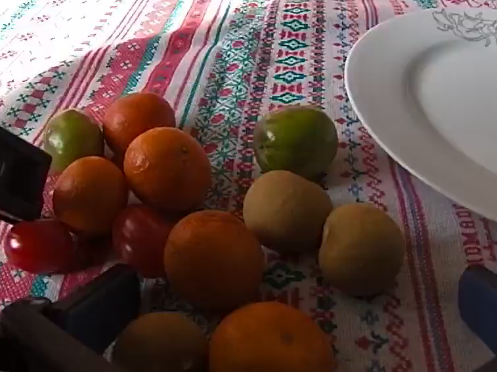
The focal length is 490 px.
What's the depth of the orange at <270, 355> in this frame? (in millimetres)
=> 110
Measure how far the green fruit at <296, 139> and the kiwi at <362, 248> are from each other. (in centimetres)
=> 5
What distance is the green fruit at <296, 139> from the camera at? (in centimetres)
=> 18
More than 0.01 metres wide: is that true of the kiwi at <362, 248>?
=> Yes
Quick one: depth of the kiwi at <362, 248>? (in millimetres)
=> 141
